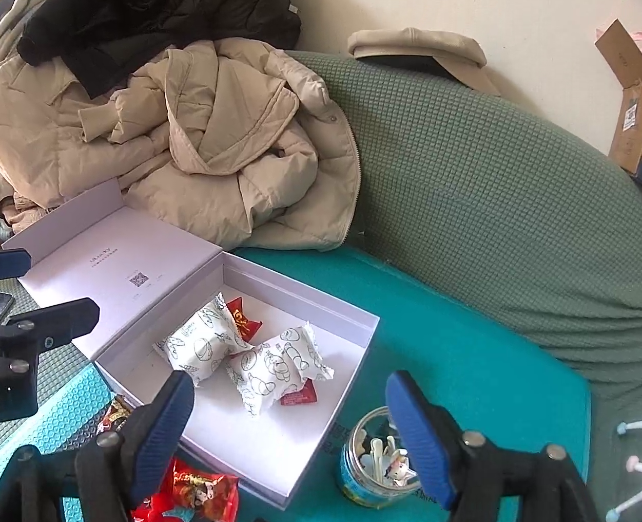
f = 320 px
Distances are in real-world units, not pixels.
Please determine how far apart the point at (333,198) and the point at (429,246) are. Answer: 17.5 cm
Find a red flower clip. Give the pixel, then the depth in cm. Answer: This image doesn't seem to have a red flower clip in it.
Guess how far the red candy packet located at (206,492) is from the lens. Answer: 19.1 cm
Camera-to-point at (259,308) range? Answer: 39.9 cm
